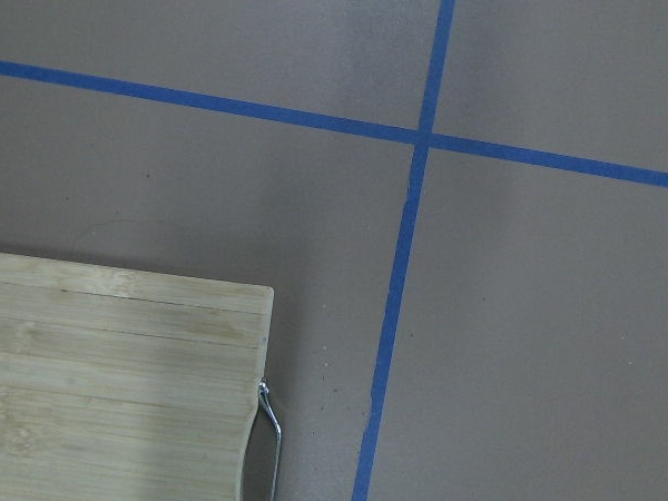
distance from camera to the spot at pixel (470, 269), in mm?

Roughly 366 mm.

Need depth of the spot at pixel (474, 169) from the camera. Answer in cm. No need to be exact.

Roughly 37 cm.

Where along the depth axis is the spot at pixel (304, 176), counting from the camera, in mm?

Roughly 368 mm.

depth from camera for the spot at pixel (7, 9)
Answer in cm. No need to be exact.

Roughly 37 cm.

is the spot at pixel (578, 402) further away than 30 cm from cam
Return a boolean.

True

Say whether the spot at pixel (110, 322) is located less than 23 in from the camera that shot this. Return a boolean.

True

